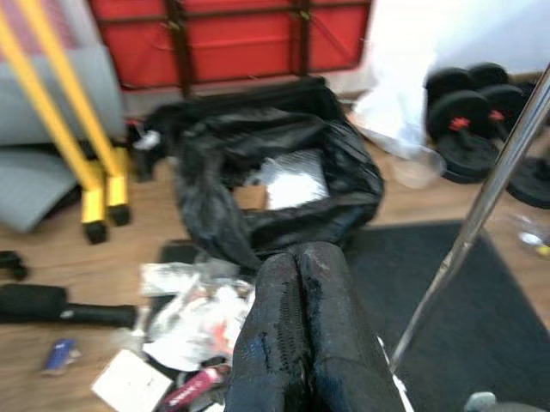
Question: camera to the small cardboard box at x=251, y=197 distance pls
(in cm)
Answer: approx. 89.3 cm

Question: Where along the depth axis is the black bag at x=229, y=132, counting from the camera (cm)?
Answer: approx. 95.5 cm

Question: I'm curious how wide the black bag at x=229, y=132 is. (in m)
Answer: approx. 0.489 m

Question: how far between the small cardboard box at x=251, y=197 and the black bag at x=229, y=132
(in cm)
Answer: approx. 20.3 cm

